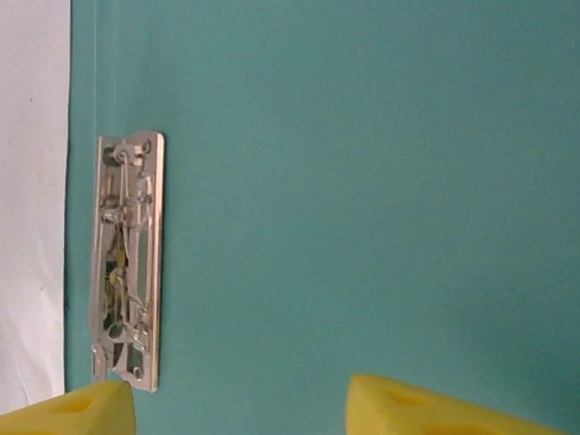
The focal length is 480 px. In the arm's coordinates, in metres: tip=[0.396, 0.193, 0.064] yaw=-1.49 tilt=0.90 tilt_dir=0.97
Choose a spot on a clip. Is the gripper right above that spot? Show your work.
Clip: pixel (130, 261)
Spot straight below the gripper: (359, 361)
Offset right in the picture: about -0.094 m
Offset up in the picture: about 0.027 m
Picture right, in the arm's axes = (cos(yaw), sin(yaw)) = (cos(-1.49), sin(-1.49)) = (0.081, -0.997)
Picture up, in the arm's axes = (-sin(yaw), cos(yaw)) = (0.997, 0.081)
Move = offset right * picture right + offset up * picture up = -0.094 * (0.081, -0.997) + 0.027 * (0.997, 0.081) = (0.019, 0.096) m
Target = tip + move = (0.396, 0.193) + (0.019, 0.096) = (0.415, 0.289) m
Length of the move = sqrt(0.019^2 + 0.096^2) = 0.098 m
Lined up (within 0.02 m)? 0.098 >= 0.02, so no
